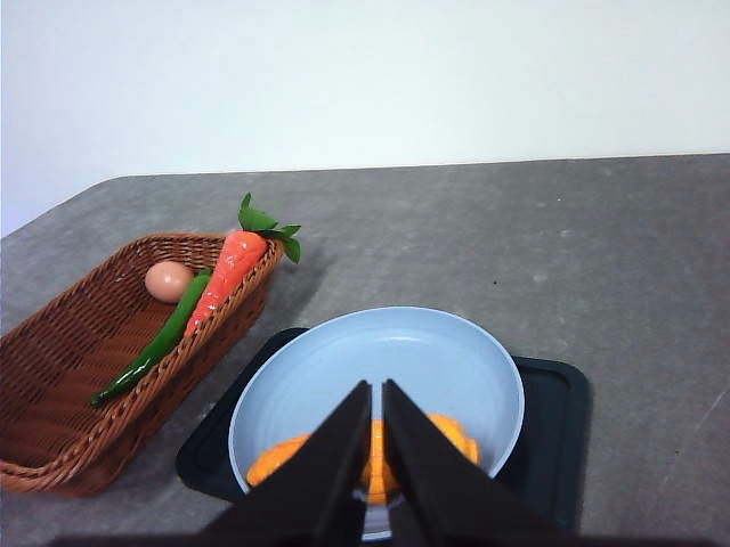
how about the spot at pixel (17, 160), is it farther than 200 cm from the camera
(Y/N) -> N
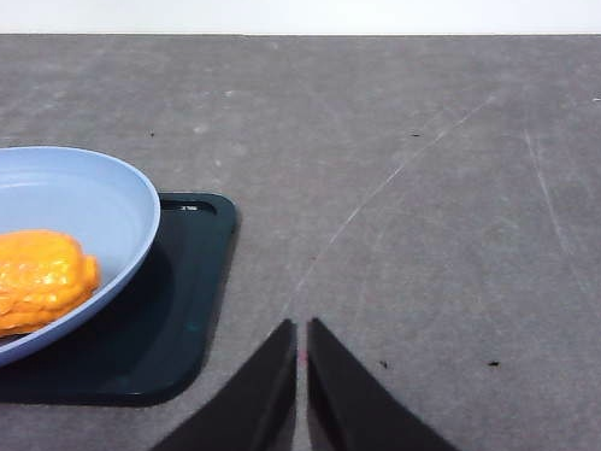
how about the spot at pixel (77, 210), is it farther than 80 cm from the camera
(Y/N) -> N
